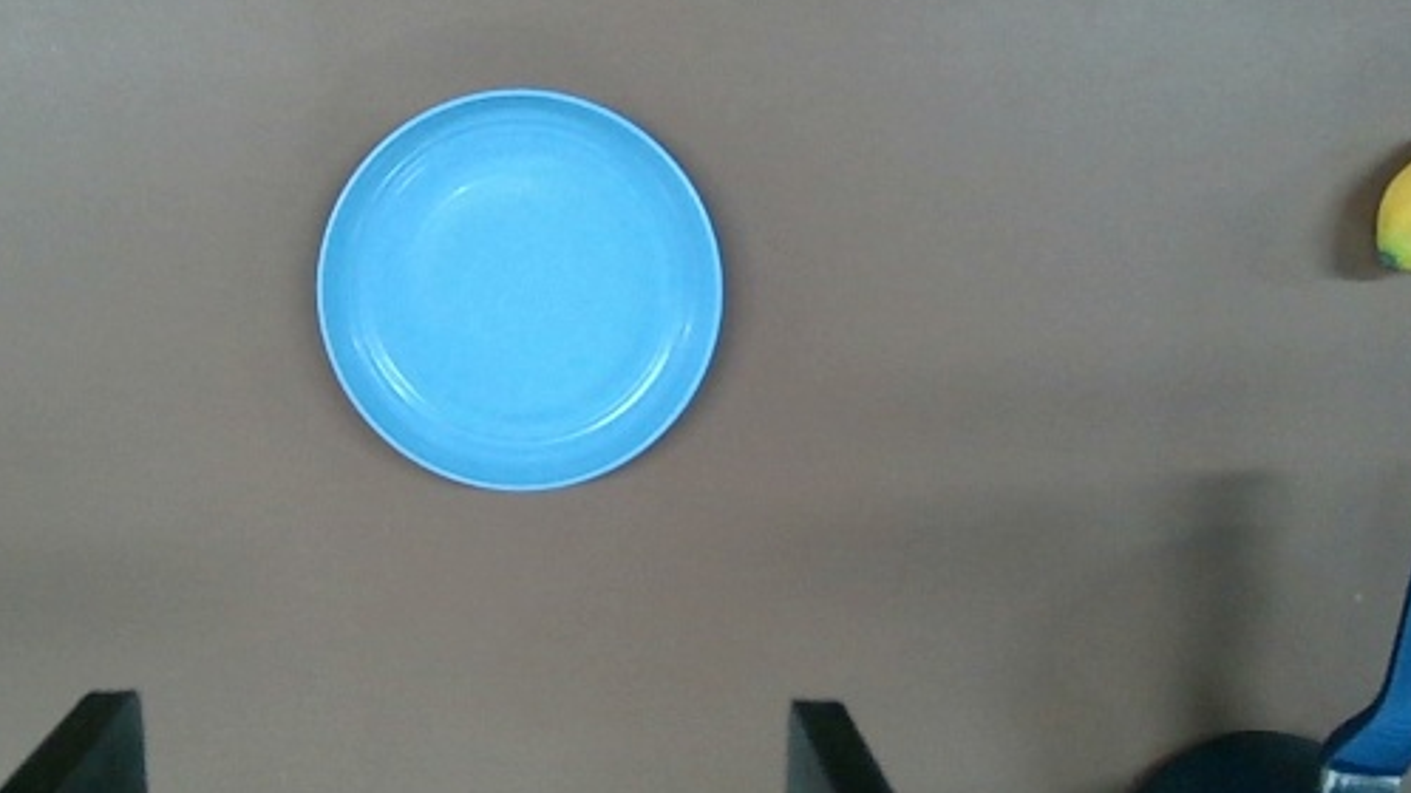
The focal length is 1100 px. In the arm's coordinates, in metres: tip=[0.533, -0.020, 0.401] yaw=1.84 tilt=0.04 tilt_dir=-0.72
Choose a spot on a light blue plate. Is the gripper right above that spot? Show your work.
Light blue plate: pixel (519, 301)
Going straight down, the gripper lands at: (545, 336)
Offset right in the image: about -0.013 m
Offset up in the image: about 0.018 m
Image right, in the arm's axes = (cos(yaw), sin(yaw)) = (cos(1.84), sin(1.84)) = (-0.266, 0.964)
Image up, in the arm's axes = (-sin(yaw), cos(yaw)) = (-0.964, -0.266)
Move = offset right * image right + offset up * image up = -0.013 * (-0.266, 0.964) + 0.018 * (-0.964, -0.266) = (-0.014, -0.017) m
Goal = tip + move = (0.533, -0.020) + (-0.014, -0.017) = (0.519, -0.037) m
Length of the move = sqrt((-0.014)^2 + (-0.017)^2) = 0.022 m
Lined up (within 0.02 m)? 0.022 >= 0.02, so no
